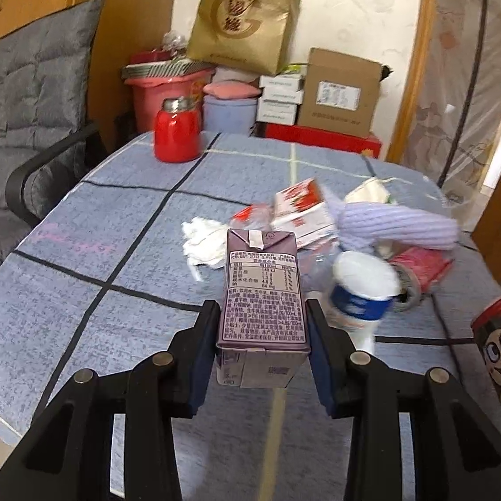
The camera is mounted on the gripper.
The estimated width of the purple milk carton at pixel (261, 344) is three centimetres.
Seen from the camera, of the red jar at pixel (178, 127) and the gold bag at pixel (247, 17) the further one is the gold bag.
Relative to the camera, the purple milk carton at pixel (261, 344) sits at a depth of ten centimetres.
